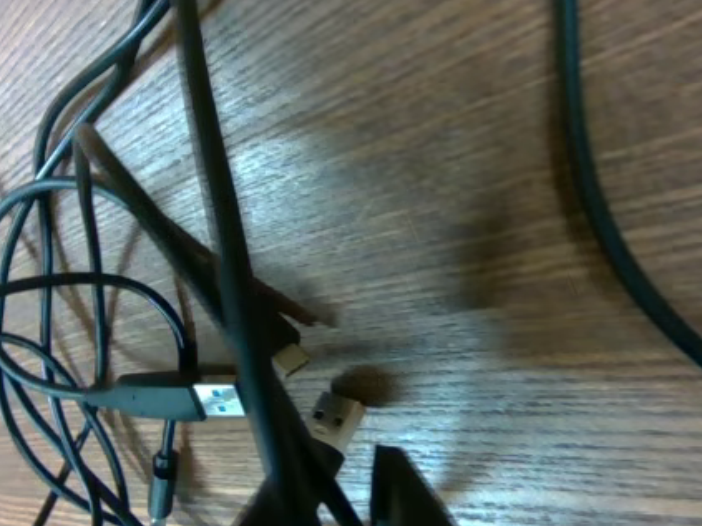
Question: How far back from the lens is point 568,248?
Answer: About 3.7 inches.

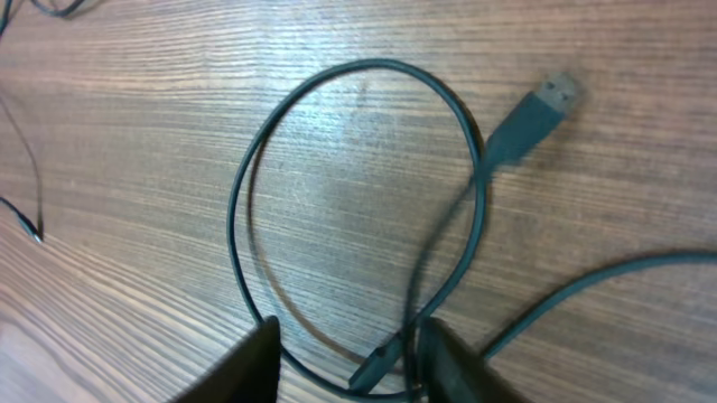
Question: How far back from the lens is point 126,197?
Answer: About 10.0 inches.

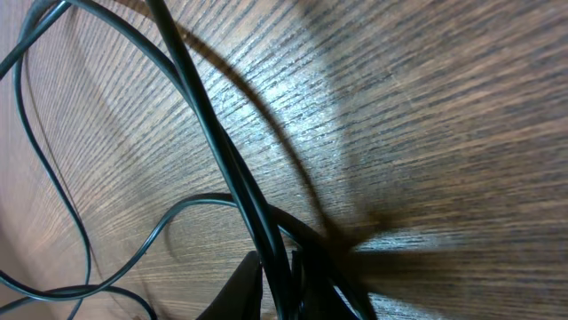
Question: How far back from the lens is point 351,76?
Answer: About 2.5 inches.

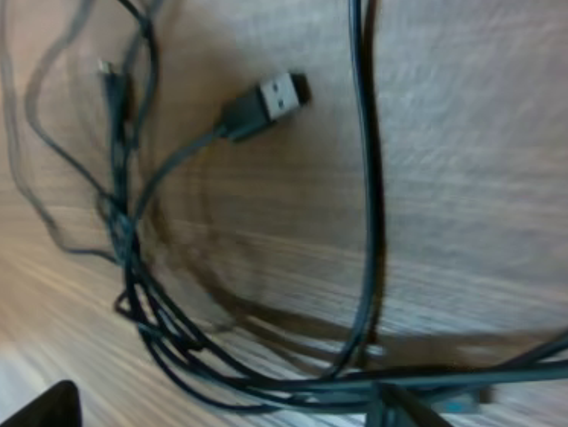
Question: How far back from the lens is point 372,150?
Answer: About 5.9 inches.

